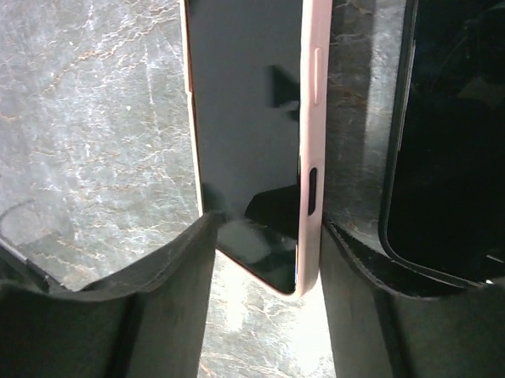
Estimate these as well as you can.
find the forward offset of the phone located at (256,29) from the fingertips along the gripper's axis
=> Roughly 33 millimeters
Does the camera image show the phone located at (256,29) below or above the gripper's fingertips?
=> Above
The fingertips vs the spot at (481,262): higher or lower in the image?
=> Higher
